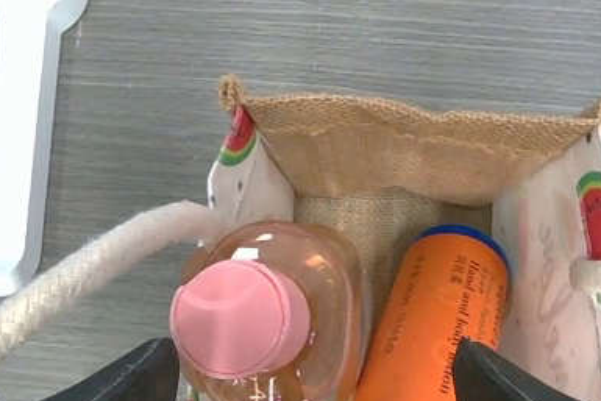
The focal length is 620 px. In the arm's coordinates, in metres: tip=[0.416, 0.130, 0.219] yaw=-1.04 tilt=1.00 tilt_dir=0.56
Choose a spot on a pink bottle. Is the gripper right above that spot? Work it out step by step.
Pink bottle: pixel (270, 312)
Spot straight below the gripper: (320, 353)
Gap right in the image: about -0.011 m
Gap up in the image: about 0.010 m
Image right, in the arm's axes = (cos(yaw), sin(yaw)) = (cos(-1.04), sin(-1.04)) = (0.506, -0.862)
Image up, in the arm's axes = (-sin(yaw), cos(yaw)) = (0.862, 0.506)
Move = gap right * image right + gap up * image up = -0.011 * (0.506, -0.862) + 0.010 * (0.862, 0.506) = (0.003, 0.015) m
New position = tip + move = (0.416, 0.130) + (0.003, 0.015) = (0.419, 0.145) m
Distance to move = sqrt(0.003^2 + 0.015^2) = 0.015 m
Lined up (within 0.02 m)? 0.015 < 0.02, so yes
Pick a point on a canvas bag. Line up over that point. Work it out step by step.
Canvas bag: pixel (378, 170)
Spot straight below the gripper: (320, 353)
Gap right in the image: about 0.022 m
Gap up in the image: about 0.081 m
Image right, in the arm's axes = (cos(yaw), sin(yaw)) = (cos(-1.04), sin(-1.04)) = (0.506, -0.862)
Image up, in the arm's axes = (-sin(yaw), cos(yaw)) = (0.862, 0.506)
Move = gap right * image right + gap up * image up = 0.022 * (0.506, -0.862) + 0.081 * (0.862, 0.506) = (0.081, 0.022) m
New position = tip + move = (0.416, 0.130) + (0.081, 0.022) = (0.497, 0.152) m
Distance to move = sqrt(0.081^2 + 0.022^2) = 0.084 m
Already lined up (within 0.02 m)? 0.084 >= 0.02, so no
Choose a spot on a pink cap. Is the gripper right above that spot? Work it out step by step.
Pink cap: pixel (239, 315)
Spot straight below the gripper: (320, 353)
Gap right in the image: about -0.018 m
Gap up in the image: about 0.008 m
Image right, in the arm's axes = (cos(yaw), sin(yaw)) = (cos(-1.04), sin(-1.04)) = (0.506, -0.862)
Image up, in the arm's axes = (-sin(yaw), cos(yaw)) = (0.862, 0.506)
Move = gap right * image right + gap up * image up = -0.018 * (0.506, -0.862) + 0.008 * (0.862, 0.506) = (-0.002, 0.020) m
New position = tip + move = (0.416, 0.130) + (-0.002, 0.020) = (0.414, 0.150) m
Distance to move = sqrt((-0.002)^2 + 0.020^2) = 0.02010 m
Lined up (within 0.02 m)? 0.02010 >= 0.02, so no
